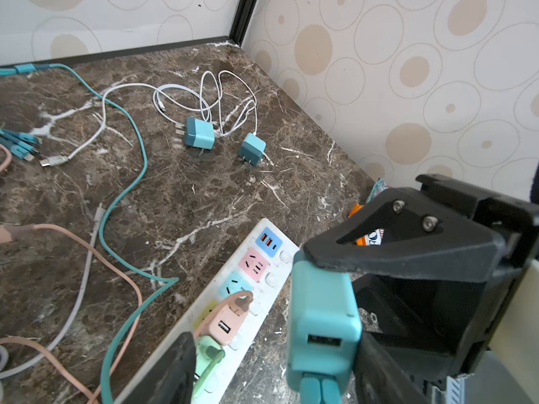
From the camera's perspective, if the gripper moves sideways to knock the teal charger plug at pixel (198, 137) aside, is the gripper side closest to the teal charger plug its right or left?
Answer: Left
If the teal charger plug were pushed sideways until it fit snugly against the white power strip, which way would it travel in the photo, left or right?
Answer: Right
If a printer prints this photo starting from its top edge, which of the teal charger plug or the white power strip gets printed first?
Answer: The teal charger plug
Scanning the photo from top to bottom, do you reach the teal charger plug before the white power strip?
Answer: Yes
